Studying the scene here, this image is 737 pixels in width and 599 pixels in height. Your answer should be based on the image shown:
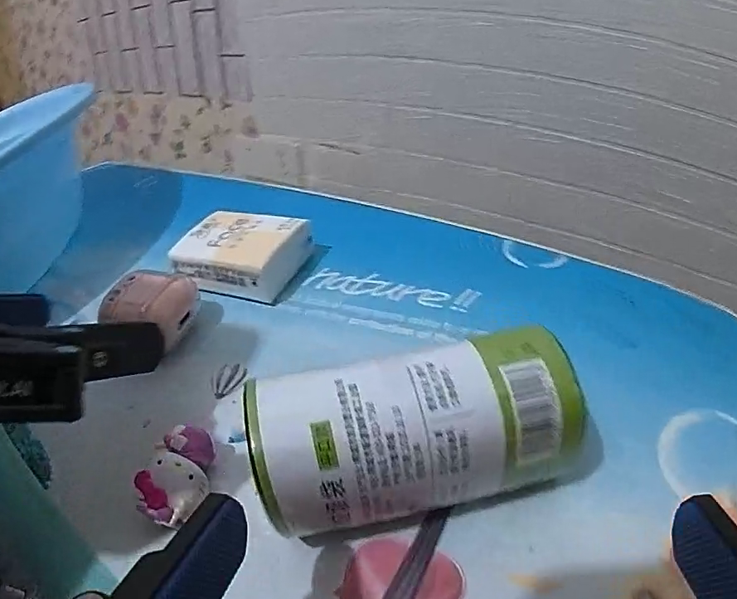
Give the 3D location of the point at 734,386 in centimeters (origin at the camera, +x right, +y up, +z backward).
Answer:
(15.6, -3.5, -17.4)

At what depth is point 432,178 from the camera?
2.555ft

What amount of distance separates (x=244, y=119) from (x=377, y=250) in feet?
2.555

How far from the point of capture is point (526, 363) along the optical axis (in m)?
0.136

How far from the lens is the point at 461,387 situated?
13.2cm

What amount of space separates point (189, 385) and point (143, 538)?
0.231 feet

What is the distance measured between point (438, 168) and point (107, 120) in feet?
3.281

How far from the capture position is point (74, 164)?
0.972 ft

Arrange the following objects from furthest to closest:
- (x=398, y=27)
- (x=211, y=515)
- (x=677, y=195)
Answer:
(x=398, y=27), (x=677, y=195), (x=211, y=515)

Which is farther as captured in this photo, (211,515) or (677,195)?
(677,195)

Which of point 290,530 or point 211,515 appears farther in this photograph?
point 290,530

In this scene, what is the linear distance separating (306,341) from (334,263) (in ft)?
0.190

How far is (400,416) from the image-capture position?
127 mm

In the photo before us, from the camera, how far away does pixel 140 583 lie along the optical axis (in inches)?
2.92

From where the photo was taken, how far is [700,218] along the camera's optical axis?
22.03 inches

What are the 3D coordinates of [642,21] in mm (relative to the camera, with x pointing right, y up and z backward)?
(300, 337, -466)

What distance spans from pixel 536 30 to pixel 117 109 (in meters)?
1.075

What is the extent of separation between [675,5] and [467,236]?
1.462ft

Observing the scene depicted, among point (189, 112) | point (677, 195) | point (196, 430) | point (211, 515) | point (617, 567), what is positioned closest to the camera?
point (211, 515)

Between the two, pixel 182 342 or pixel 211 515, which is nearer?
pixel 211 515

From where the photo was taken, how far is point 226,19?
0.805 metres

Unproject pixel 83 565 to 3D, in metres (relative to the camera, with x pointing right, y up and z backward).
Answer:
(-0.106, -0.088, -0.141)

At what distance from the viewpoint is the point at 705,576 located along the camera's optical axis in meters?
0.072
